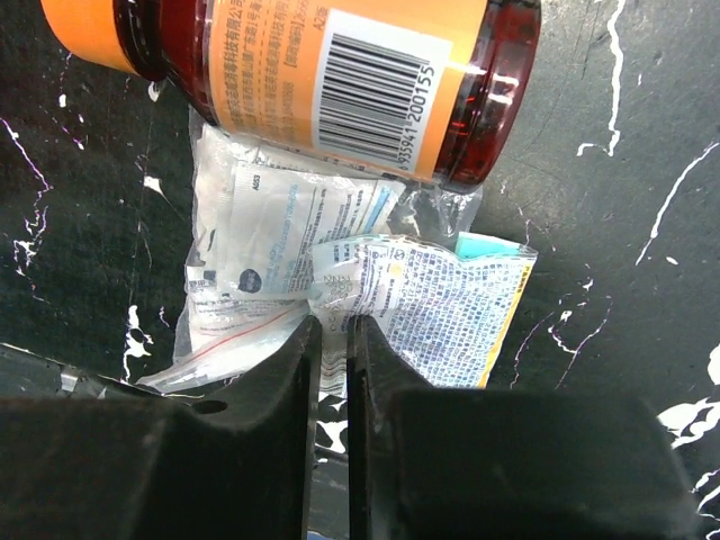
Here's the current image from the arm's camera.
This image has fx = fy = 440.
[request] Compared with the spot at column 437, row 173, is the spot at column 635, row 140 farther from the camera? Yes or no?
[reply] yes
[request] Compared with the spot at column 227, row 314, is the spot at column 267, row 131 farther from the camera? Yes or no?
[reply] no
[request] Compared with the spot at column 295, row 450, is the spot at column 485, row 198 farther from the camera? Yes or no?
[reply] yes
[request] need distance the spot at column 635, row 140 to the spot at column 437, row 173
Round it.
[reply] 7 cm
